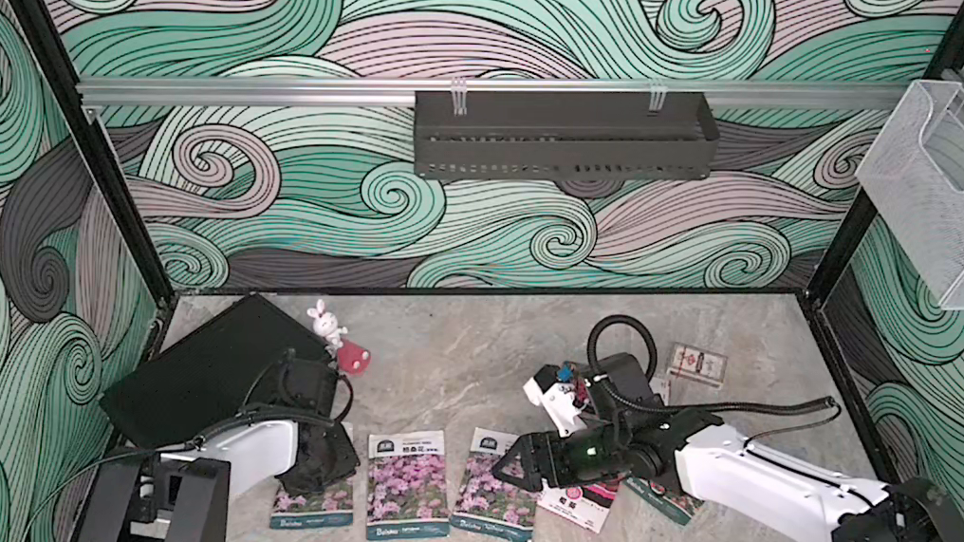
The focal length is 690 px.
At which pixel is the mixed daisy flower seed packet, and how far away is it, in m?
(676, 507), 0.958 m
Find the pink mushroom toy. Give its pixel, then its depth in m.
(355, 359), 1.117 m
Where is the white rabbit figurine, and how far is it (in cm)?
(325, 325), 108.8 cm
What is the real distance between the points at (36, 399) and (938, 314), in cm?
124.4
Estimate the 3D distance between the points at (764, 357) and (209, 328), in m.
0.910
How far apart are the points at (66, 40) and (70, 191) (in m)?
0.203
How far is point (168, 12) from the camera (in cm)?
89.3
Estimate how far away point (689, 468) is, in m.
0.633
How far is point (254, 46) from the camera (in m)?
0.941
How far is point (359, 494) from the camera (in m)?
0.984
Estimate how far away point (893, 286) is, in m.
1.071
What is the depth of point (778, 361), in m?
1.139
